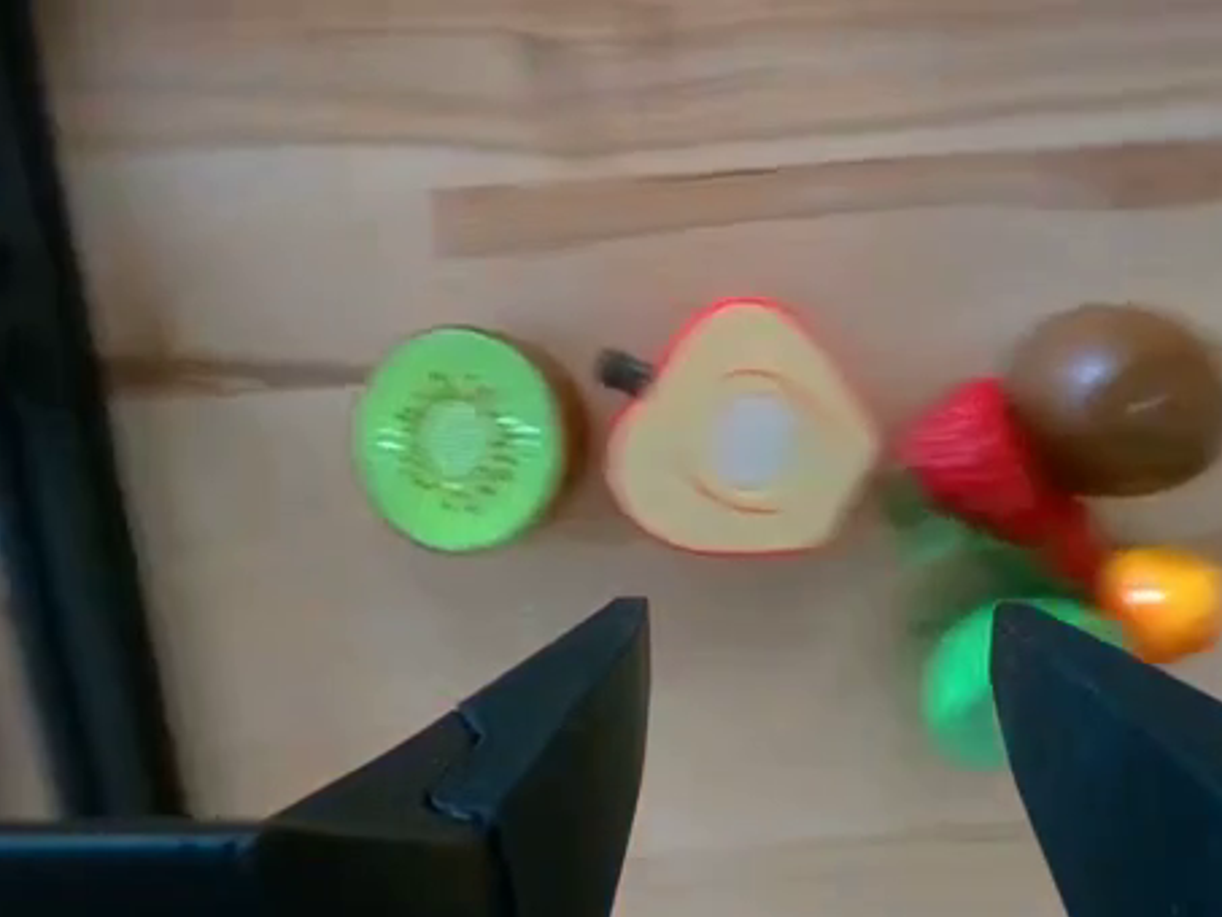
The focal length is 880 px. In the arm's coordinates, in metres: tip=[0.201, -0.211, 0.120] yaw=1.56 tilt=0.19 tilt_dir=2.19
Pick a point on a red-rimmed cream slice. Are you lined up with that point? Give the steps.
Red-rimmed cream slice: at (743, 443)
Spot straight below the gripper: (728, 482)
Offset right in the picture ≈ 0.003 m
Offset up in the picture ≈ 0.009 m
Picture right, in the arm's axes = (cos(yaw), sin(yaw)) = (cos(1.56), sin(1.56)) = (0.011, 1.000)
Picture up, in the arm's axes = (-sin(yaw), cos(yaw)) = (-1.000, 0.011)
Move = offset right × picture right + offset up × picture up = 0.003 × (0.011, 1.000) + 0.009 × (-1.000, 0.011) = (-0.009, 0.003) m
New position = tip + move = (0.201, -0.211) + (-0.009, 0.003) = (0.192, -0.208) m
Length of the move = √((-0.009)² + 0.003²) = 0.009 m
Lined up (within 0.02 m)? 0.009 < 0.02, so yes
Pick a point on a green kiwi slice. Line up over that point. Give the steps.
Green kiwi slice: at (459, 411)
Spot straight below the gripper: (728, 482)
Offset right in the picture ≈ -0.056 m
Offset up in the picture ≈ 0.017 m
Picture right, in the arm's axes = (cos(yaw), sin(yaw)) = (cos(1.56), sin(1.56)) = (0.011, 1.000)
Picture up, in the arm's axes = (-sin(yaw), cos(yaw)) = (-1.000, 0.011)
Move = offset right × picture right + offset up × picture up = -0.056 × (0.011, 1.000) + 0.017 × (-1.000, 0.011) = (-0.018, -0.056) m
New position = tip + move = (0.201, -0.211) + (-0.018, -0.056) = (0.183, -0.267) m
Length of the move = √((-0.018)² + (-0.056)²) = 0.059 m
Lined up already (within 0.02 m)? 0.059 ≥ 0.02, so no
